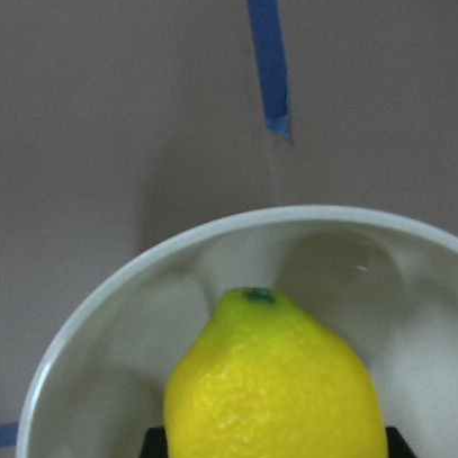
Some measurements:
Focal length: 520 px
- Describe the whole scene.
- A yellow lemon with a greenish tip is in or just above a white bowl, with dark gripper parts at the bottom edge. The bowl sits on a plain grey-brown surface marked with strips of blue tape.
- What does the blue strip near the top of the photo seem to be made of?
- It looks like a piece of adhesive tape.
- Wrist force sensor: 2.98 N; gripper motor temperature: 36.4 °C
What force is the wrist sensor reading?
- The wrist force sensor reads 2.98 N.
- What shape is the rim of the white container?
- Round and curved
- How far apart are the jaw tips and the lemon at (x=277, y=423)?
- 39 mm
